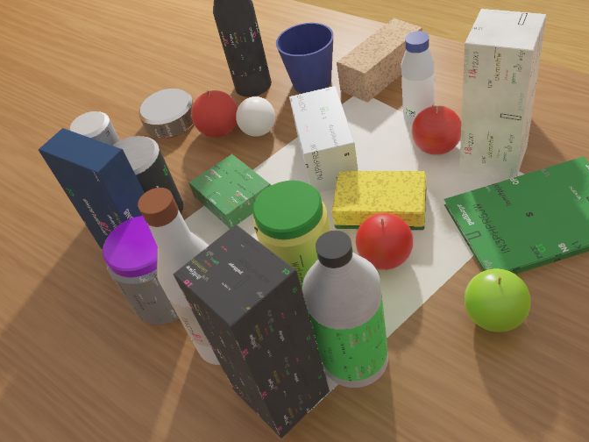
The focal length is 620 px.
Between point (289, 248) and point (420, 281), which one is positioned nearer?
point (289, 248)

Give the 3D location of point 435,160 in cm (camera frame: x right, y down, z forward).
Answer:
(18.6, -7.9, 82.5)

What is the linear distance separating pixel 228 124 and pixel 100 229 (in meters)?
0.247

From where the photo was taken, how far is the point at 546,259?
68.4cm

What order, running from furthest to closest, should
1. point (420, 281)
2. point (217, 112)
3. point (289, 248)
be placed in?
1. point (217, 112)
2. point (420, 281)
3. point (289, 248)

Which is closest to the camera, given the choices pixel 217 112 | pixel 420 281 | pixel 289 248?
pixel 289 248

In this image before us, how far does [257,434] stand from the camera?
0.618 m

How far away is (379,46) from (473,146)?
252 millimetres

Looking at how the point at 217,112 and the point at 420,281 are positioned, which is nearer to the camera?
the point at 420,281

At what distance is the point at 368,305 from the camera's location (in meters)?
0.538

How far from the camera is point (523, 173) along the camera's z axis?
30.92 inches

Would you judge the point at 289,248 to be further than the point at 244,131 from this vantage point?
No

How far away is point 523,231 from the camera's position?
712 millimetres

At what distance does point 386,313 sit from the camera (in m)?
0.684

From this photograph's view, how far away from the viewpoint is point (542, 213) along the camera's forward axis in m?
0.725

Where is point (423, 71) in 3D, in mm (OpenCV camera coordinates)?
(168, -194, 810)

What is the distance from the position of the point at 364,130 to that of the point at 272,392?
1.491ft

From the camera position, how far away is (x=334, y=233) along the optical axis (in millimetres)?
524

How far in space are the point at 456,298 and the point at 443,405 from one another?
125mm

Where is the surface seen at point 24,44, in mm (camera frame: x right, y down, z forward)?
(-531, -347, 1222)

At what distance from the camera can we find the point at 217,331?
50.9 centimetres

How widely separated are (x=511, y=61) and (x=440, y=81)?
10.96 inches

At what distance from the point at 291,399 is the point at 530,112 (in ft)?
1.472
